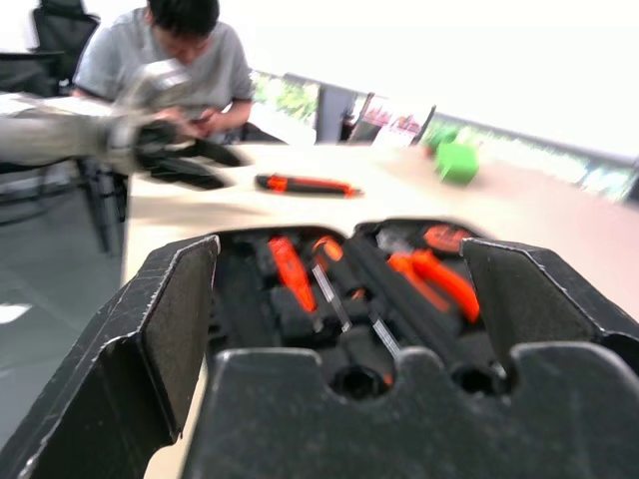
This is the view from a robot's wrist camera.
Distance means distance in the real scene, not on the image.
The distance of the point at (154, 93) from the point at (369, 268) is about 11 inches.
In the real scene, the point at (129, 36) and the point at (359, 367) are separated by 44 inches, point to point.
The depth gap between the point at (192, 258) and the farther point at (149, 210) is 14 inches.
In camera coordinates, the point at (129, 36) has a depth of 37 inches.
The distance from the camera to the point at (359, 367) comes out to 2 inches.
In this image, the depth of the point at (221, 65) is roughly 40 inches.
